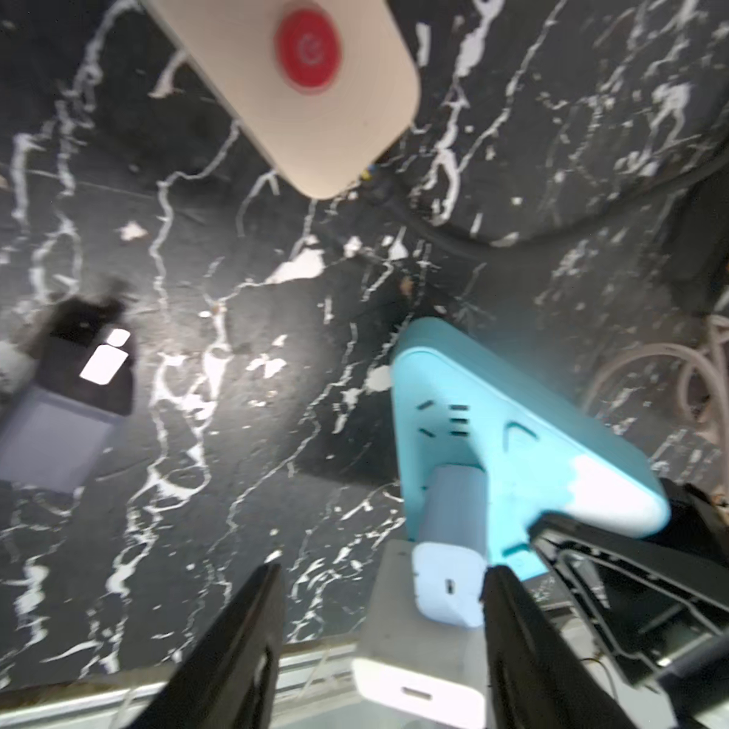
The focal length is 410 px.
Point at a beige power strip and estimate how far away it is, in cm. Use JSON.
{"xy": [308, 64], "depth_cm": 9.9}
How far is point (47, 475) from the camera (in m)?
0.126
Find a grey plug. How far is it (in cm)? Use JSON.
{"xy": [50, 434], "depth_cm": 12.0}
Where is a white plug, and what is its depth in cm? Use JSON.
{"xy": [415, 662], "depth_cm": 15.6}
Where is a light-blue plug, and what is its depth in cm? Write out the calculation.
Location: (451, 554)
Edge pixels: (415, 546), (486, 546)
Apparent span = 486 - 415 = 71 px
Actual span ≈ 2.5 cm
Depth = focal length · actual span / apparent span = 410 · 2.5 / 71 = 14.4 cm
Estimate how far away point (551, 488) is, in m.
0.175
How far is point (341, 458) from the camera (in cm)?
21.7
